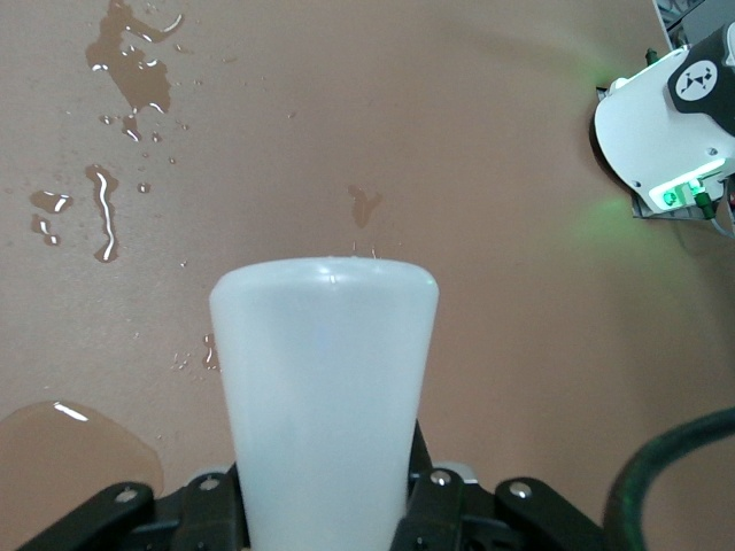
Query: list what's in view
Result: white cup, black gripper, liquid puddles and drops, white device with green light, dark cable
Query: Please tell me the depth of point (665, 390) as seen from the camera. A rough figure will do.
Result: 473 mm.
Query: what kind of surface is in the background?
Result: plain tan-brown surface, wet in places
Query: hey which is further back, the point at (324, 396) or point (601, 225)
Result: Point (601, 225).
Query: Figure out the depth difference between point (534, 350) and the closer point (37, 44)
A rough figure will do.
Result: 97 mm.
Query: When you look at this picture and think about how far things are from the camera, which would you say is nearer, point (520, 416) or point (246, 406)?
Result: Point (246, 406).
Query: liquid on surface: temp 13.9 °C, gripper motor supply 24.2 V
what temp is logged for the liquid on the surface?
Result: The liquid is logged at 13.9 °C.
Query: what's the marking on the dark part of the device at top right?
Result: It's a white circle with a small black face-like logo in it.
